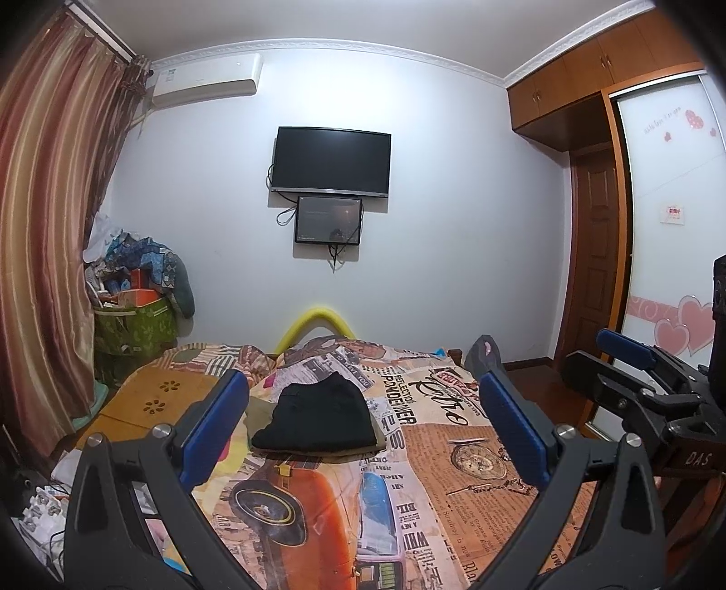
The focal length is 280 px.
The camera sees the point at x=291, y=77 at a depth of 1.501 metres.
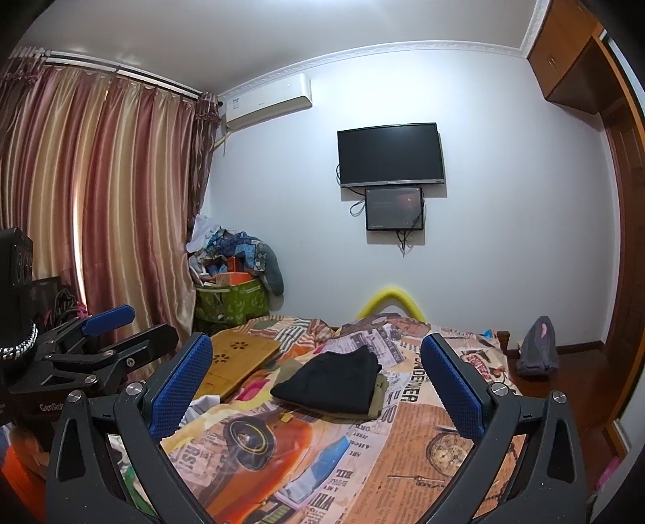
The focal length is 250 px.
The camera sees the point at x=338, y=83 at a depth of 1.651 metres.
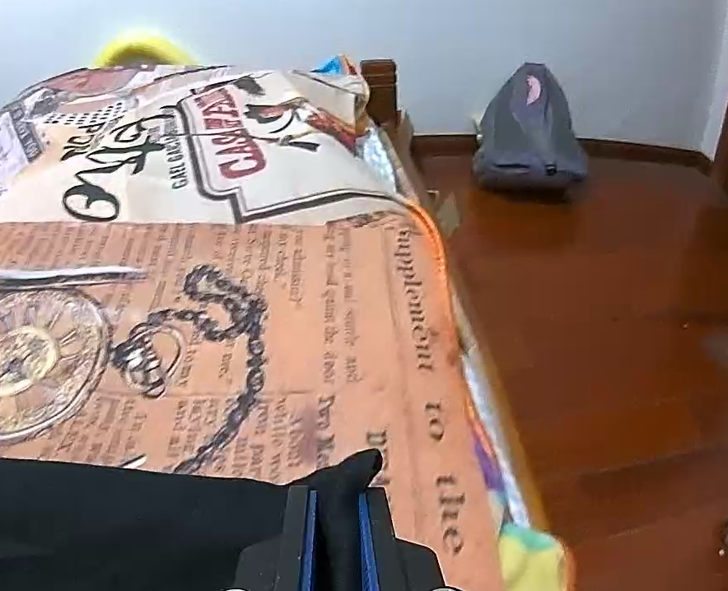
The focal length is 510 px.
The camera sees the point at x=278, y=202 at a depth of 0.382 metres.
